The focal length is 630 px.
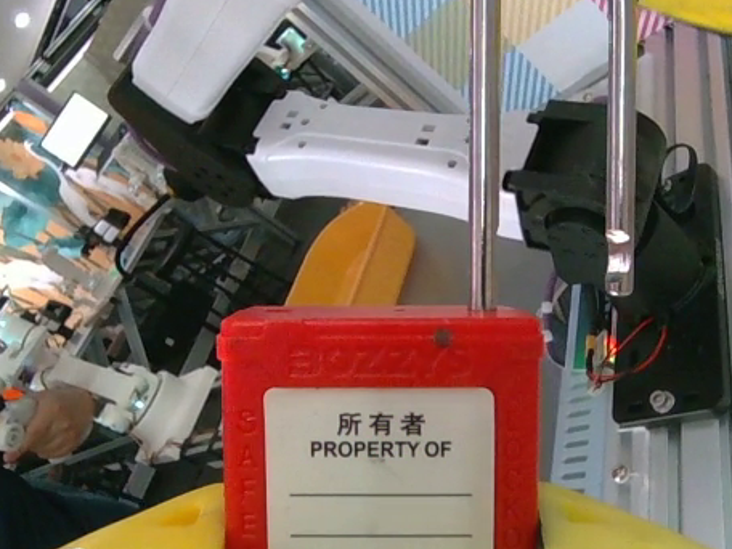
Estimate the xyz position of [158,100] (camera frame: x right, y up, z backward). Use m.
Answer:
(-0.134, 0.112, -0.408)

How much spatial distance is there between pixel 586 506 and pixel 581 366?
387 millimetres

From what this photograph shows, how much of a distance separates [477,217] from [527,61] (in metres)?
0.636

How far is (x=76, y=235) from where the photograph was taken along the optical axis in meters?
3.678

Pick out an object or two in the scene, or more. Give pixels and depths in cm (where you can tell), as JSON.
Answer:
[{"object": "red padlock", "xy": [376, 493], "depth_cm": 7.3}, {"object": "steel shackle", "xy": [620, 108]}]

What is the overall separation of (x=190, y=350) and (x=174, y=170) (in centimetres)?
295.9

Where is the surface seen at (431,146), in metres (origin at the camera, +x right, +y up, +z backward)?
(0.039, 0.076, -0.380)

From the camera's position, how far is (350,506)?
0.241 feet

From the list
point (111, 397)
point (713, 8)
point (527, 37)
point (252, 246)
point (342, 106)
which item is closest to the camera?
point (713, 8)

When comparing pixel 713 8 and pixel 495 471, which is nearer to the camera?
pixel 495 471

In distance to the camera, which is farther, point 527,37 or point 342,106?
point 527,37

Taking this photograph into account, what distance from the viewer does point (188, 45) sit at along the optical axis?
1.153 ft

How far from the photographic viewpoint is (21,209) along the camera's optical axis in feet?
11.958

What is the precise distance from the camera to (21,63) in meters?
4.240

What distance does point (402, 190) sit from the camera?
396mm

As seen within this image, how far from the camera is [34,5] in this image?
4.176m

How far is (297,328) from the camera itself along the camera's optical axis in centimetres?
7.4
